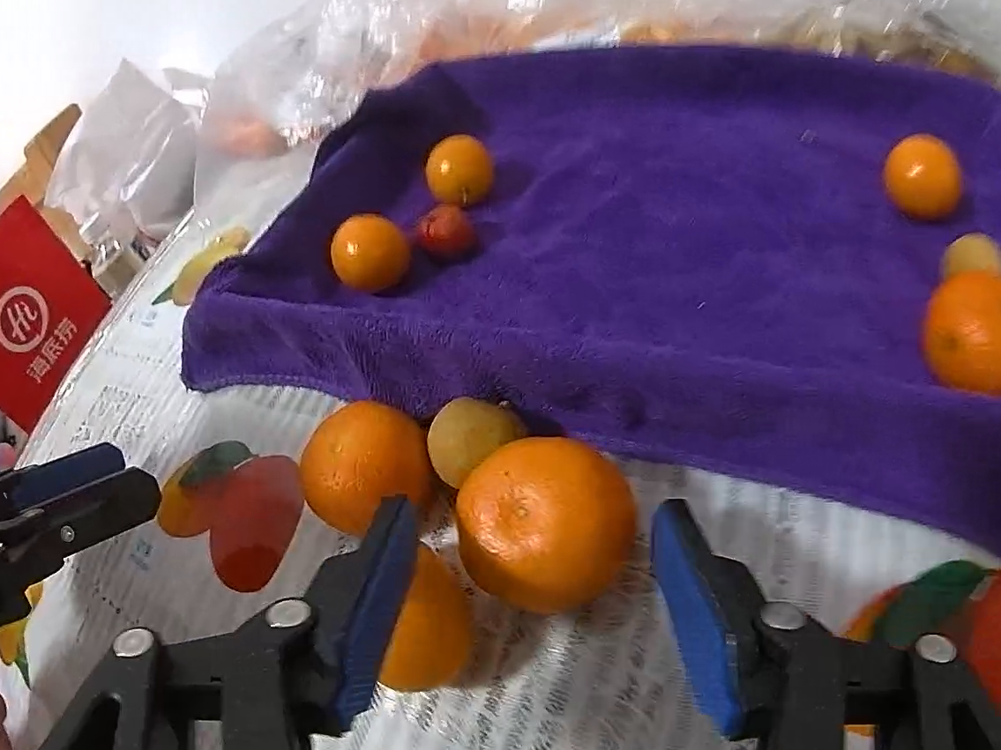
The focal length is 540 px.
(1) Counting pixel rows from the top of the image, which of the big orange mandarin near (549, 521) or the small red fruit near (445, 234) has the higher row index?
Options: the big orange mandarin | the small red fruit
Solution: the big orange mandarin
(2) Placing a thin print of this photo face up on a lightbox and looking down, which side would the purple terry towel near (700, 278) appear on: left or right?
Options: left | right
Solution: right
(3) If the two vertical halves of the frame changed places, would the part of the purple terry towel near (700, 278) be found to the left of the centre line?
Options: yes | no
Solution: yes
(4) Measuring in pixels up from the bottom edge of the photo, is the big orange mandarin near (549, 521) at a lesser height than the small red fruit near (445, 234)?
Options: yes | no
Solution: yes
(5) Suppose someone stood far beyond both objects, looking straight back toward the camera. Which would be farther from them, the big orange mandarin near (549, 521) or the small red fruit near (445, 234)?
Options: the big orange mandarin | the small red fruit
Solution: the big orange mandarin
